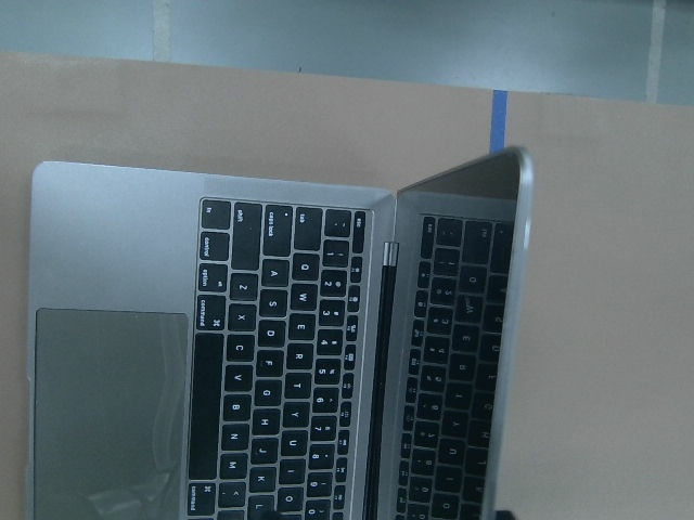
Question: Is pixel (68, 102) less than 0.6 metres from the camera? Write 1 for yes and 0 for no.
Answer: 1

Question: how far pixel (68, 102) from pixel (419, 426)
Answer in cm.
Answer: 30.2

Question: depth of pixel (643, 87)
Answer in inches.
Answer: 51.2

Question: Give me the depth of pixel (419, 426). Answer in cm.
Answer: 34.3

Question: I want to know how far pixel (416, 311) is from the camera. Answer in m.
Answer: 0.335

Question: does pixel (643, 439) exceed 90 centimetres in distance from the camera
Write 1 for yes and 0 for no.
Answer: 0

